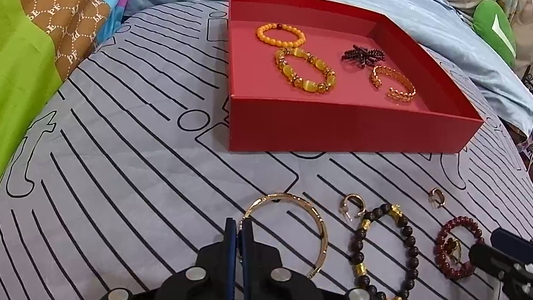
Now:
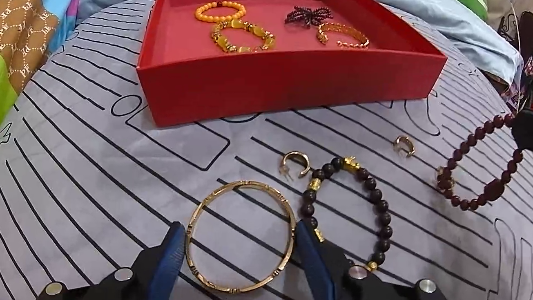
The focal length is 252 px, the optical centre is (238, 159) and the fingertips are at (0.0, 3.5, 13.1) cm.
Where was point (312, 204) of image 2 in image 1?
[362, 241]
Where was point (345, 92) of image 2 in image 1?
[396, 143]
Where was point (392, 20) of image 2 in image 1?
[438, 73]
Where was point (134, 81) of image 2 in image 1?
[200, 96]
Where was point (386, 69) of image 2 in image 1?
[433, 128]
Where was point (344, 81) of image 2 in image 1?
[400, 135]
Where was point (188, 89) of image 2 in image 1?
[273, 124]
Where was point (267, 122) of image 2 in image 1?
[331, 161]
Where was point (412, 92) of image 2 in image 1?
[449, 148]
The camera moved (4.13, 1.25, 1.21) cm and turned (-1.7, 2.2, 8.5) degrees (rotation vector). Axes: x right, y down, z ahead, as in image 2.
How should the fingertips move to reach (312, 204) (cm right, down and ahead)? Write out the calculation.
Match in image 1: (362, 241)
Lens distortion: too large to triangulate
Depth by eye ≈ 13.6 cm
Right of the camera ≈ 4.2 cm
Down from the camera ≈ 2.5 cm
From the fingertips = (right, down, depth) - fingertips = (4.2, 2.5, 13.6) - (0.0, 3.5, 13.1) = (4.2, -1.0, 0.5) cm
Between the fingers? maybe
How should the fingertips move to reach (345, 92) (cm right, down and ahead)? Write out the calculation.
Match in image 1: (396, 143)
Lens distortion: too large to triangulate
Depth by eye ≈ 16.7 cm
Right of the camera ≈ 7.8 cm
Down from the camera ≈ -4.9 cm
From the fingertips = (right, down, depth) - fingertips = (7.8, -4.9, 16.7) - (0.0, 3.5, 13.1) = (7.8, -8.4, 3.6) cm
Between the fingers? no
